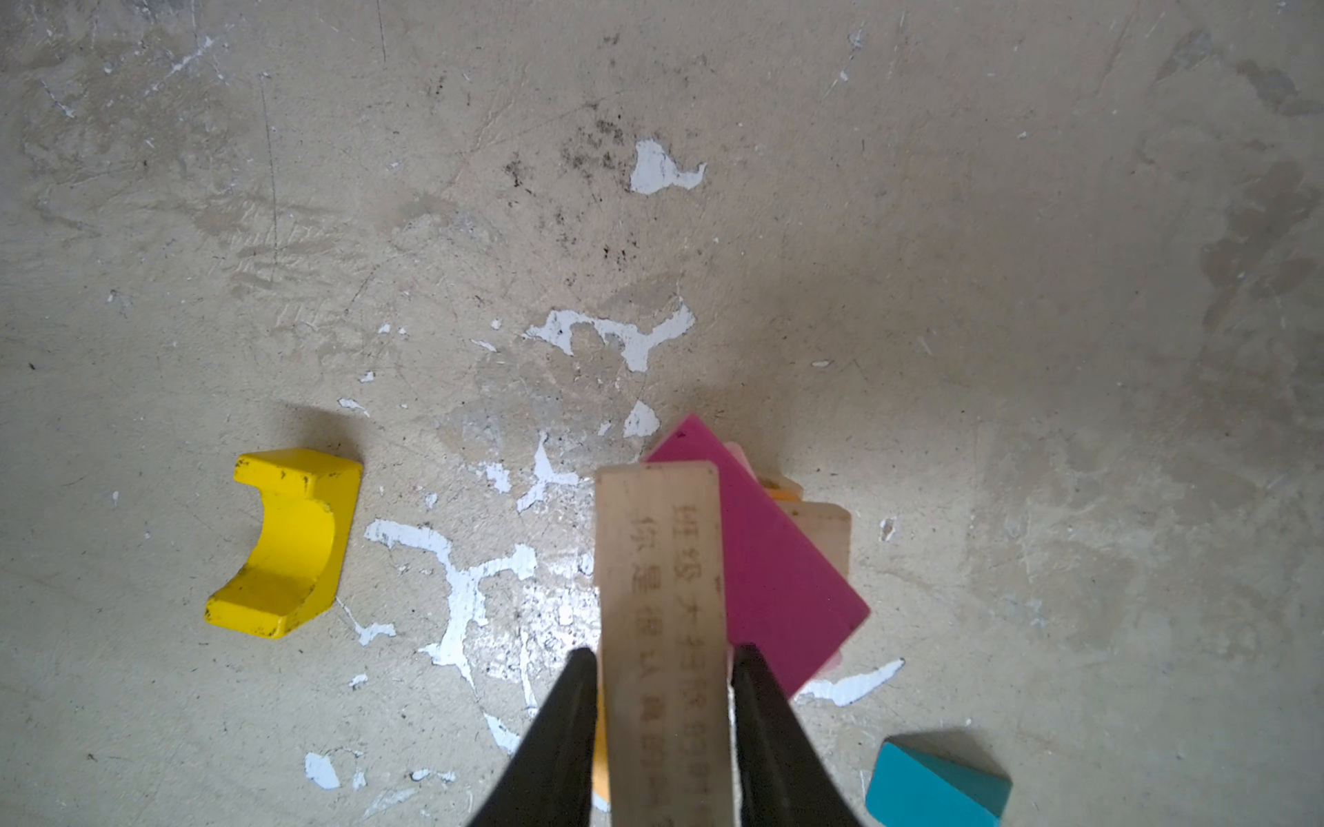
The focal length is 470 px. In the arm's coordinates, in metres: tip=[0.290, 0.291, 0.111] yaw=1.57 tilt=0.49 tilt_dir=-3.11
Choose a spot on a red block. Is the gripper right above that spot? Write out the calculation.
Red block: at (797, 610)
Going straight down, the gripper lands at: (656, 678)
Error right in the image ≈ 0.032 m
Error up in the image ≈ 0.008 m
Image right, in the arm's axes = (cos(yaw), sin(yaw)) = (cos(1.57), sin(1.57)) = (0.001, 1.000)
Image up, in the arm's axes = (-sin(yaw), cos(yaw)) = (-1.000, 0.001)
Move = error right × image right + error up × image up = 0.032 × (0.001, 1.000) + 0.008 × (-1.000, 0.001) = (-0.008, 0.032) m
Goal = tip + move = (0.290, 0.291) + (-0.008, 0.032) = (0.282, 0.323) m
Length of the move = √((-0.008)² + 0.032²) = 0.033 m
Lined up (within 0.02 m)? 0.033 ≥ 0.02, so no
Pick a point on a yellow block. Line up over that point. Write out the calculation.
Yellow block: at (283, 587)
Going straight down, the gripper lands at: (656, 678)
Error right in the image ≈ -0.142 m
Error up in the image ≈ -0.008 m (measured parallel to the ground, though from here the point appears above the landing spot)
Image right, in the arm's axes = (cos(yaw), sin(yaw)) = (cos(1.57), sin(1.57)) = (0.001, 1.000)
Image up, in the arm's axes = (-sin(yaw), cos(yaw)) = (-1.000, 0.001)
Move = error right × image right + error up × image up = -0.142 × (0.001, 1.000) + (-0.008) × (-1.000, 0.001) = (0.008, -0.142) m
Goal = tip + move = (0.290, 0.291) + (0.008, -0.142) = (0.298, 0.149) m
Length of the move = √(0.008² + (-0.142)²) = 0.142 m
Lined up already (within 0.02 m)? 0.142 ≥ 0.02, so no
